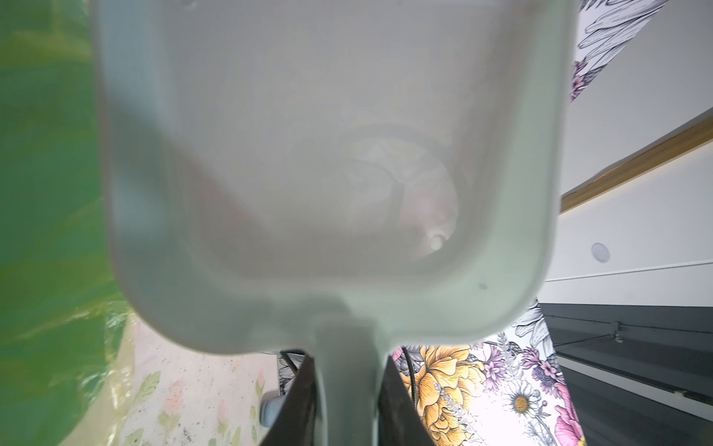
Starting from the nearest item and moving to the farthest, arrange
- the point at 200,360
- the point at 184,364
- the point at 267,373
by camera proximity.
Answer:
the point at 184,364
the point at 200,360
the point at 267,373

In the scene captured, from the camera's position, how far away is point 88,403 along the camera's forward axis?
4.01 inches

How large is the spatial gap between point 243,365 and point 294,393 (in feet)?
2.335

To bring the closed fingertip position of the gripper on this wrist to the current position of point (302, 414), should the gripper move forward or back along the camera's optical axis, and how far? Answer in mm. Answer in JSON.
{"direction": "back", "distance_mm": 27}

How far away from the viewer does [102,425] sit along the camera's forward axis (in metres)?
0.104

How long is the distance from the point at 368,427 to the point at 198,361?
1.914ft

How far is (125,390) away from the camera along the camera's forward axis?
0.116m

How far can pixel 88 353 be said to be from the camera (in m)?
0.108

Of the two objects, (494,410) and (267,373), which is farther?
(494,410)

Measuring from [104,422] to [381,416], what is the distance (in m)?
0.120

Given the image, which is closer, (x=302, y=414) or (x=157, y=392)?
(x=302, y=414)

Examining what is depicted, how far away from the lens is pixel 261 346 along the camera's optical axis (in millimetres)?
87

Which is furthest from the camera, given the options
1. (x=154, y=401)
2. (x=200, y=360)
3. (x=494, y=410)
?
(x=494, y=410)

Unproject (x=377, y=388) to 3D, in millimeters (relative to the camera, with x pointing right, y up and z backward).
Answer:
(9, -47, -73)

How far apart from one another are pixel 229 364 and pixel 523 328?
94.4 centimetres

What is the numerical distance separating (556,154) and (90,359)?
0.199 m

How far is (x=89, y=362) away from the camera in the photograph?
4.21 inches

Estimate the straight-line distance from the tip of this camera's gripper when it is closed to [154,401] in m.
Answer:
0.492

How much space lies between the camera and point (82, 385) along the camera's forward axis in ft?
0.335

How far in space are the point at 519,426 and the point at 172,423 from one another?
3.285 feet

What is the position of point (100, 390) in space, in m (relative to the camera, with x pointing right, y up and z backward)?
(-0.105, -0.070, -0.106)

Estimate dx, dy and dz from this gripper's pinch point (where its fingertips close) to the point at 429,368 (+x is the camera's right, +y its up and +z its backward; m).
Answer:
(0.295, -0.462, -0.802)

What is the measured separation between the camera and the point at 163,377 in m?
0.423

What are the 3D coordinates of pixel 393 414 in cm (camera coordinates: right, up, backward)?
(1.2, -4.9, -6.5)

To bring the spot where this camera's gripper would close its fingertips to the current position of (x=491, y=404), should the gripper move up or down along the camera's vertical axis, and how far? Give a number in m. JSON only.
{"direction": "down", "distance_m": 0.549}

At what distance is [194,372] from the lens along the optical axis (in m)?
0.493

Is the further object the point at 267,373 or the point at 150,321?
the point at 267,373
